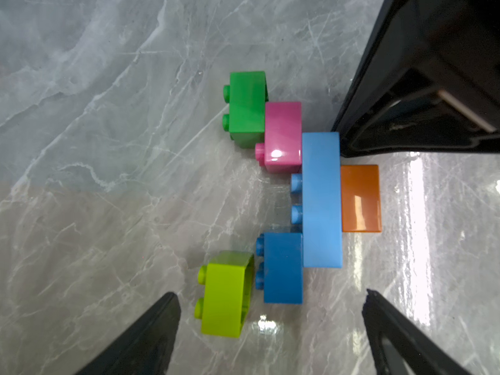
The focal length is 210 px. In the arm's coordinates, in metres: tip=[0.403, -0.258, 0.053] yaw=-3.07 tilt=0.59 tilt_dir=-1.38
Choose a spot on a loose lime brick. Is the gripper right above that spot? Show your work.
Loose lime brick: pixel (226, 294)
Going straight down, the gripper lands at: (274, 295)
Error right in the picture ≈ -0.024 m
Error up in the picture ≈ 0.000 m
Picture right, in the arm's axes = (cos(yaw), sin(yaw)) = (cos(-3.07), sin(-3.07)) = (-0.997, -0.072)
Picture up, in the arm's axes = (-sin(yaw), cos(yaw)) = (0.072, -0.997)
Move = error right × picture right + error up × picture up = -0.024 × (-0.997, -0.072) + 0.000 × (0.072, -0.997) = (0.024, 0.002) m
Goal = tip + move = (0.403, -0.258) + (0.024, 0.002) = (0.427, -0.256) m
Length of the move = √(0.024² + 0.002²) = 0.024 m
Lined up (within 0.02 m)? 0.024 ≥ 0.02, so no
